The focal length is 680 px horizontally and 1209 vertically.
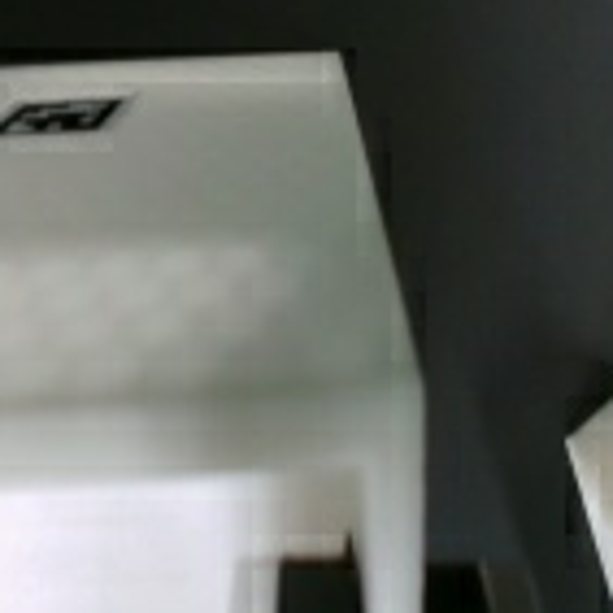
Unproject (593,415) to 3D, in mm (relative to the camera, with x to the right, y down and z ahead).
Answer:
(80, 17, 190)

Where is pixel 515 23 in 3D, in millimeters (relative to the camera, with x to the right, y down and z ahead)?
(53, -40, 171)

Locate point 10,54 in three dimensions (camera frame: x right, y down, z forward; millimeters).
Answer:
(-73, -35, 170)

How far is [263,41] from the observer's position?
0.560 feet

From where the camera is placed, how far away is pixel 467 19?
170 millimetres

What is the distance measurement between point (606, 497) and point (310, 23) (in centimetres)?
9.9

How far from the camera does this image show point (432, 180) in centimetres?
17.7

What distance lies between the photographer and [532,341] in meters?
0.186

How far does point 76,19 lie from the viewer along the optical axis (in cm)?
16.9

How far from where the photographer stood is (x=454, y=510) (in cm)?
19.5

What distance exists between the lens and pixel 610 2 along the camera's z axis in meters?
0.170

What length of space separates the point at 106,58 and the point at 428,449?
0.103m

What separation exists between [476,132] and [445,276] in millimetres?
23

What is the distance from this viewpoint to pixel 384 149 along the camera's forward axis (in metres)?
0.176

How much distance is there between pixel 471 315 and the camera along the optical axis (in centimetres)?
18.5

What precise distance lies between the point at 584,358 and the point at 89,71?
137 millimetres

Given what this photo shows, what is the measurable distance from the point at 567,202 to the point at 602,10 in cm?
2.9

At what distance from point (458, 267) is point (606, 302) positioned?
4.1 centimetres
